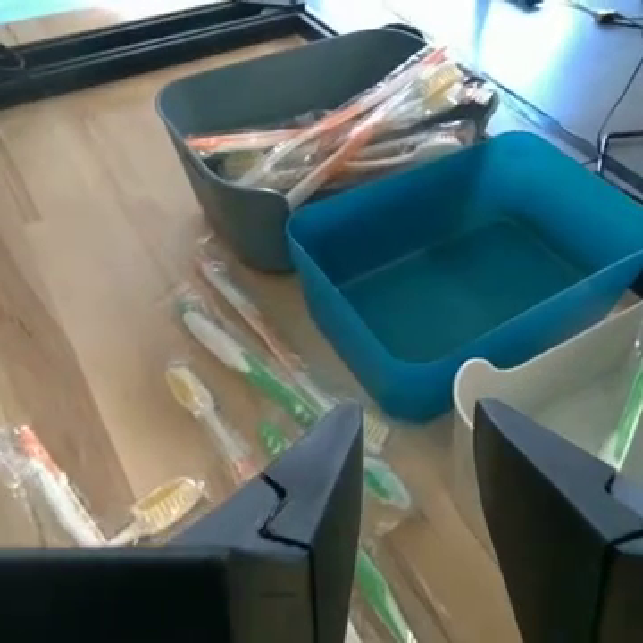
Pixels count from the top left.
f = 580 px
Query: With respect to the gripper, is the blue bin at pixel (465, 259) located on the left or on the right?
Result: Right
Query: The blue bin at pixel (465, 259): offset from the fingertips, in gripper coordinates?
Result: Right: 51 millimeters, down: 42 millimeters, forward: 283 millimeters
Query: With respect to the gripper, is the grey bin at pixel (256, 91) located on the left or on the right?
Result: Left
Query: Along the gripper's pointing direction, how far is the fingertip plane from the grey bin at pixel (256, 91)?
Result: 343 millimeters
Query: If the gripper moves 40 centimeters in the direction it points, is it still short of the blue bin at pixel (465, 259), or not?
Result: No
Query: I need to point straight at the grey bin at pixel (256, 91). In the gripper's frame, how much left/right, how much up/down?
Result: Left: 93 millimeters, up: 64 millimeters
